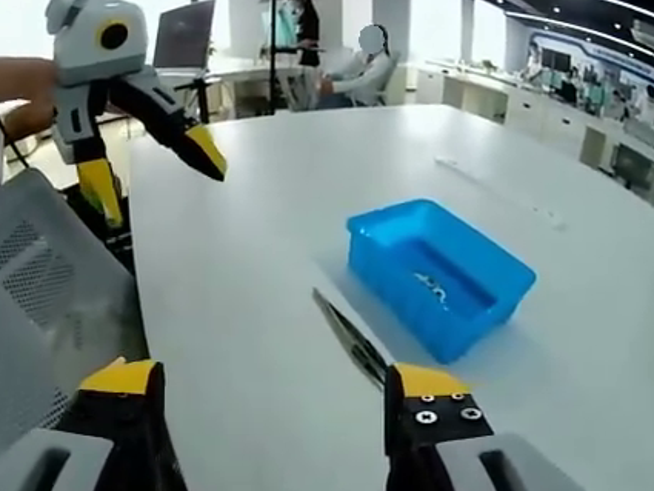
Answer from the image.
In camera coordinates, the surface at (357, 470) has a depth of 17.6 cm.
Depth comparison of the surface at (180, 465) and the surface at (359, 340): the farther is the surface at (359, 340).
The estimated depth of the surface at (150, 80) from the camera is 21.5 cm.
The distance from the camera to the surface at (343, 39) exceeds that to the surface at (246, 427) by 382.0 cm.
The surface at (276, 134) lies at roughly 71.4 cm from the camera.
